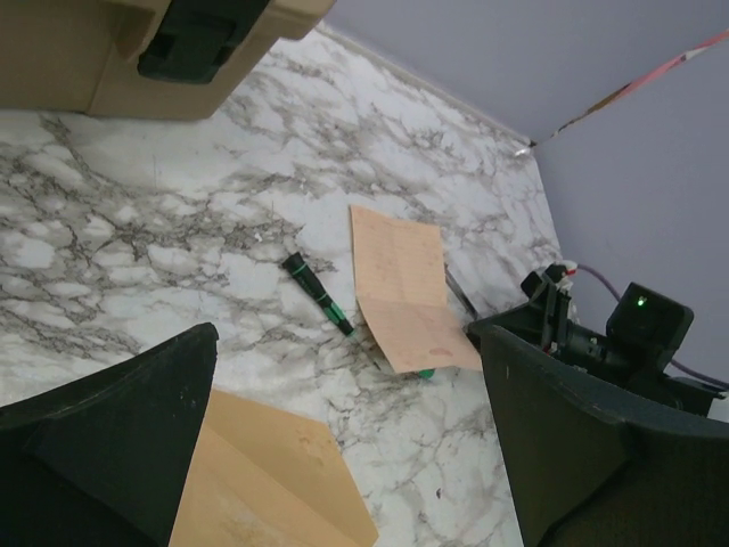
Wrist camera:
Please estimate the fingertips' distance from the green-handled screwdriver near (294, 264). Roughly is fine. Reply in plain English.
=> The Euclidean distance from the gripper fingertips to the green-handled screwdriver is 28 centimeters.
